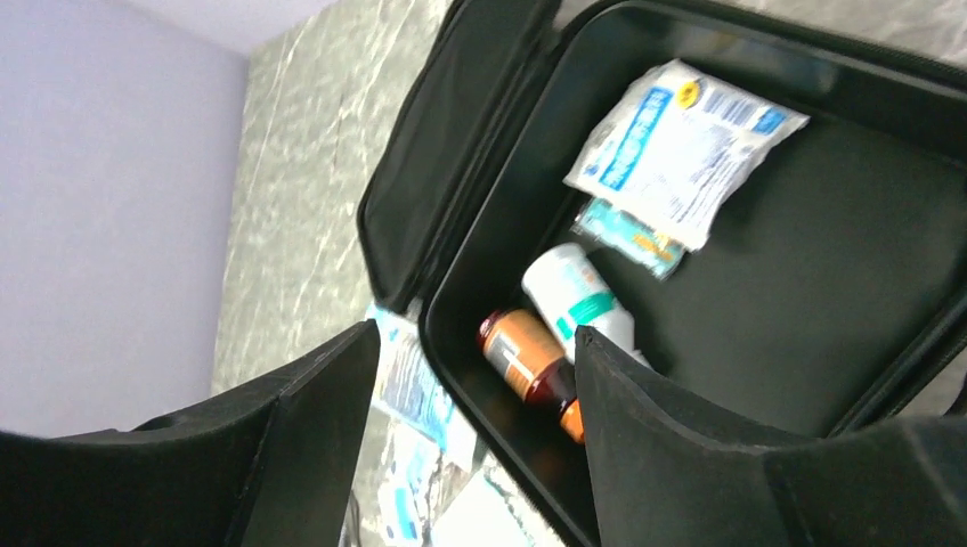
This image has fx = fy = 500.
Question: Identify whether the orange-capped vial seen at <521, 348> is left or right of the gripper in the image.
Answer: right

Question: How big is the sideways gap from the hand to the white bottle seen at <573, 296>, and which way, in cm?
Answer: right by 5.4 centimeters

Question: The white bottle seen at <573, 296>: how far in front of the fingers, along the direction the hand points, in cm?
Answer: about 10.1 centimeters

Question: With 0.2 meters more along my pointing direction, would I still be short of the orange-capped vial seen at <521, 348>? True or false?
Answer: false

